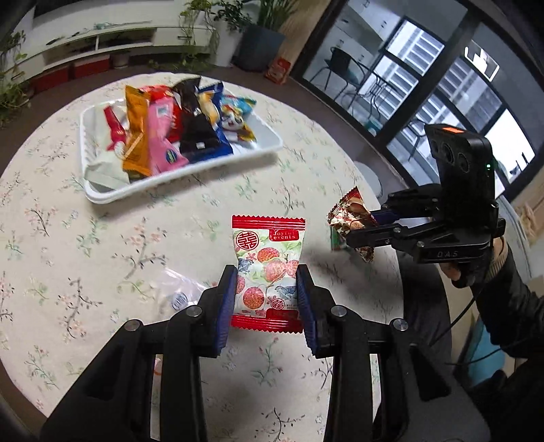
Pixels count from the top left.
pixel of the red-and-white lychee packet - (268, 268)
